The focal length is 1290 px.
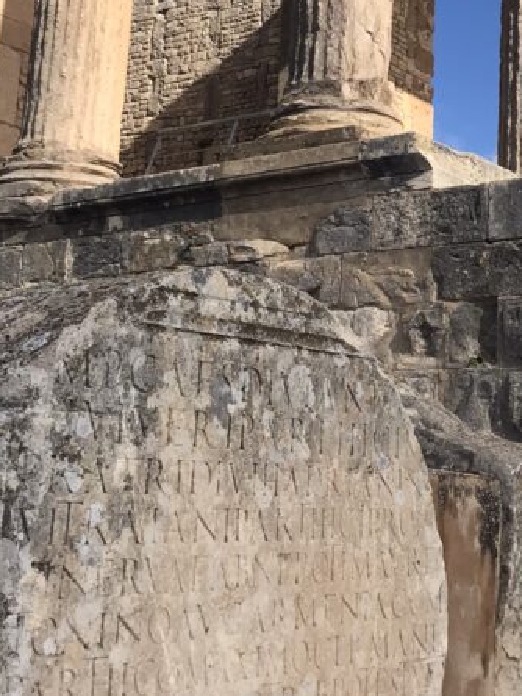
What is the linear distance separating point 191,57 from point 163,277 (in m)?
17.0

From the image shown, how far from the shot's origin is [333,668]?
7.67ft

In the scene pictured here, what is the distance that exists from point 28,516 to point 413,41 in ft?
54.6

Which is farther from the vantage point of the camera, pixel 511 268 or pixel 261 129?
pixel 261 129

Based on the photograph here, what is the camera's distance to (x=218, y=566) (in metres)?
2.11

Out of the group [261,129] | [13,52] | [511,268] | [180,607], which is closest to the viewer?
[180,607]

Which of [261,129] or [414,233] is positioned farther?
[261,129]

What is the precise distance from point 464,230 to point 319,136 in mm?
1193

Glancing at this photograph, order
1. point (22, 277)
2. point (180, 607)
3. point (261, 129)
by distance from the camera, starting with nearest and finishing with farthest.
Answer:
point (180, 607)
point (22, 277)
point (261, 129)

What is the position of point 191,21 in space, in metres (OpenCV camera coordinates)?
(-1.05, -4.82, 18.81)

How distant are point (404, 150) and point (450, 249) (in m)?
0.64

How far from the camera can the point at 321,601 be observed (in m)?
2.32

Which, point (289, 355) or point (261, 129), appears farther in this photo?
point (261, 129)

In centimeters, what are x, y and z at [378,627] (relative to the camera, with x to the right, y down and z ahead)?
(22, 51, 245)

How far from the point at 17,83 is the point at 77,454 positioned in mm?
10490

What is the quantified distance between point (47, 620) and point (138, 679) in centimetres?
20

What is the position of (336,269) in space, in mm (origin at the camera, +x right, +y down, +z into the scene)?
(453, -467, 7734)

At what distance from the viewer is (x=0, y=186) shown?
9.43 meters

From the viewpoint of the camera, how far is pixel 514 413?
7.05 meters

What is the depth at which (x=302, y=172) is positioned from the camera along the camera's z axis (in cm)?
781

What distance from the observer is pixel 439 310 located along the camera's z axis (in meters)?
7.37

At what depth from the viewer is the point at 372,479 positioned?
2463mm

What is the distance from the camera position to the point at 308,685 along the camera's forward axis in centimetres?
228
